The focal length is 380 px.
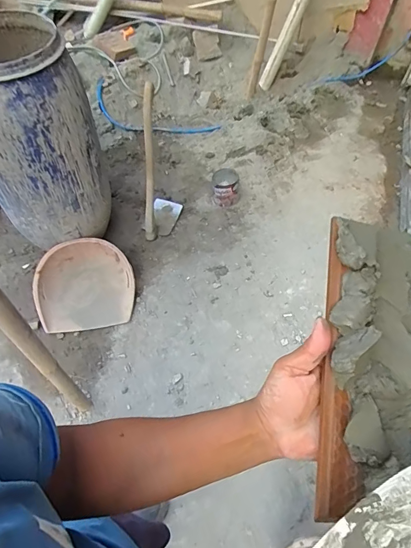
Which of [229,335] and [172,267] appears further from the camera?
[172,267]

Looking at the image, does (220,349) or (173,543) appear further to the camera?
(220,349)

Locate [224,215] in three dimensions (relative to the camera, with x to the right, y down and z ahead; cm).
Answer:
(10.3, -32.4, 212.9)

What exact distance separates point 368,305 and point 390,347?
0.05m

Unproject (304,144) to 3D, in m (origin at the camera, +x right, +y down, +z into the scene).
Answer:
(0.642, -0.846, 2.494)

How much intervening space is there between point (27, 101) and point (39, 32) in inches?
18.25

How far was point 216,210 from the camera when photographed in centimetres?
216.9

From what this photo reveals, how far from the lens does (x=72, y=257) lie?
1859 mm

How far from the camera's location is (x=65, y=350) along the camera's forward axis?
1.71 metres

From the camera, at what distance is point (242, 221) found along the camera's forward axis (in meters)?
2.09

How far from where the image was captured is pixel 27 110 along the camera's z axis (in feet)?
4.36

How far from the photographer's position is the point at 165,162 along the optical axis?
2.49m

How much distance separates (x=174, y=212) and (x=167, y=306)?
1.981ft

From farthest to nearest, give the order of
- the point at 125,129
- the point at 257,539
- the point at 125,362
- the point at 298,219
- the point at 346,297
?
the point at 125,129
the point at 298,219
the point at 125,362
the point at 257,539
the point at 346,297

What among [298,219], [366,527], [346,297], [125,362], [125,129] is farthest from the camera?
[125,129]

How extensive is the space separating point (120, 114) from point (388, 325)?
2684 mm

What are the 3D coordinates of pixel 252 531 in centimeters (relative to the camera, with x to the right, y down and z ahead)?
(14.8, 81.4, 121.0)

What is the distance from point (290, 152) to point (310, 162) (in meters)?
0.14

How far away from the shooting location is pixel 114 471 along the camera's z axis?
1.235 ft

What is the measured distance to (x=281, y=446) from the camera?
341mm

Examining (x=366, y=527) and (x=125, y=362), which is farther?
(x=125, y=362)

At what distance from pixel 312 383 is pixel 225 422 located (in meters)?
0.10

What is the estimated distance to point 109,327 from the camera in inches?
69.14
